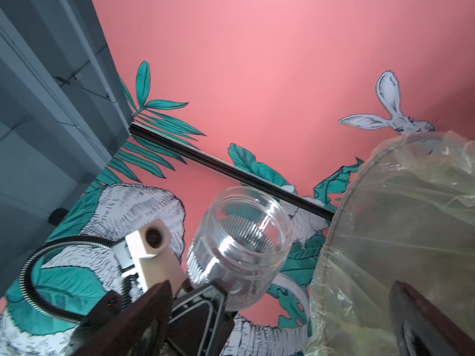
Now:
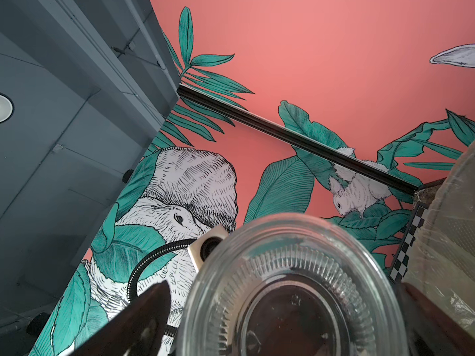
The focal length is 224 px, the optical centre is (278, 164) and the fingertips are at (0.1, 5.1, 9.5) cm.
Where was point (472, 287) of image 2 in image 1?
[352, 285]
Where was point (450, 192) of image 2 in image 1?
[341, 218]
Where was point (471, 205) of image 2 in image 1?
[352, 226]
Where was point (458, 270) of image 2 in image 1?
[344, 274]
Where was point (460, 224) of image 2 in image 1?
[347, 241]
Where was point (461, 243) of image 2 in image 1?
[349, 255]
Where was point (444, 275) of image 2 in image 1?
[335, 278]
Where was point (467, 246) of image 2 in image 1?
[353, 257]
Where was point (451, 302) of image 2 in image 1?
[338, 297]
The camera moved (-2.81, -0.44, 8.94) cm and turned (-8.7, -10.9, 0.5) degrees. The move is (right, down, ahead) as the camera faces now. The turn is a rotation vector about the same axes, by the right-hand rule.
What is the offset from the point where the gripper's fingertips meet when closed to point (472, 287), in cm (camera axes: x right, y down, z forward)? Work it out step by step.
Match in image 1: (352, 285)
Lens distortion: small
With the camera's turn undone = (352, 285) rotated by (8.7, 10.9, -0.5) degrees = (397, 251)
Parallax in x = 397 - 472 = -75 px
Pixels from centre = 397 - 278 = 119 px
Depth = (focal length * move right - pixels from centre * move ahead) / parallax = (224 * (-2.81) - 119 * 8.94) / (-75) = (-629.44 - 1063.86) / (-75) = -1693.3 / (-75) = 22.6 cm
Right of the camera ≈ 19.7 cm
Down from the camera ≈ 11.6 cm
Offset = (right, down, depth) - fingertips = (19.7, 11.6, 22.6) - (0.1, 5.1, 9.5) = (19.6, 6.5, 13.1) cm
If I closed now, would that point be between the fingertips? no
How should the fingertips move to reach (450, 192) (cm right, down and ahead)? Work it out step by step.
Match in image 1: (341, 218)
Lens distortion: small
With the camera's turn undone = (341, 218) rotated by (8.7, 10.9, -0.5) degrees = (388, 185)
Parallax in x = 388 - 450 = -62 px
Pixels from centre = 388 - 278 = 110 px
Depth = (focal length * move right - pixels from centre * move ahead) / parallax = (224 * (-2.81) - 110 * 8.94) / (-62) = (-629.44 - 983.4) / (-62) = -1612.84 / (-62) = 26.0 cm
Right of the camera ≈ 20.0 cm
Down from the camera ≈ 3.0 cm
Offset = (right, down, depth) - fingertips = (20.0, 3.0, 26.0) - (0.1, 5.1, 9.5) = (19.9, -2.1, 16.5) cm
If I closed now, would that point be between the fingertips? no
